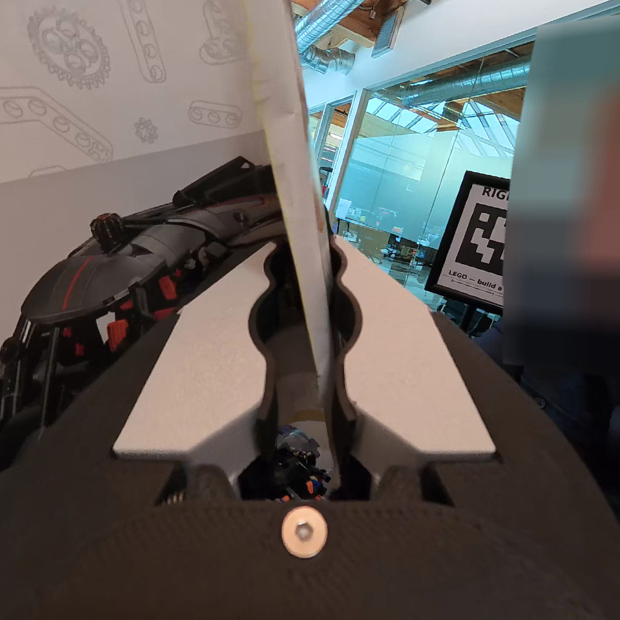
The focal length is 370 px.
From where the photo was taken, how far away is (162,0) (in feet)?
0.435

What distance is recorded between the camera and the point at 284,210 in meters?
0.096

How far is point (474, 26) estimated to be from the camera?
2.582 meters

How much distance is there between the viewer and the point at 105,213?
0.479 feet

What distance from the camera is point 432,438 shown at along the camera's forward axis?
0.067 metres

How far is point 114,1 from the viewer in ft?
0.407

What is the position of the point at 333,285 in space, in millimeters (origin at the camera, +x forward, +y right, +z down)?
(117, 8, -9)

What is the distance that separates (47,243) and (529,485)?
0.166 m

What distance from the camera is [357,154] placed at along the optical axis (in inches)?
164.27

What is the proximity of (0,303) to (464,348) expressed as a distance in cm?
15.9

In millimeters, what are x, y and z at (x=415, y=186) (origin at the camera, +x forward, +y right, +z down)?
(3167, 950, -1134)

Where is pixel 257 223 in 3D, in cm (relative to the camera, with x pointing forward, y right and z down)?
(14.7, -2.1, -3.7)

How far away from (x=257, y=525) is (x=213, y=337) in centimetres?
4.4

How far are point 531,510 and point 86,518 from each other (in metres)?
0.067

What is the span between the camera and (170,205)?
0.509 feet

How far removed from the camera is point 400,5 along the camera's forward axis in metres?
3.484

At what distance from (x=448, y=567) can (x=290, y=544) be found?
0.020m
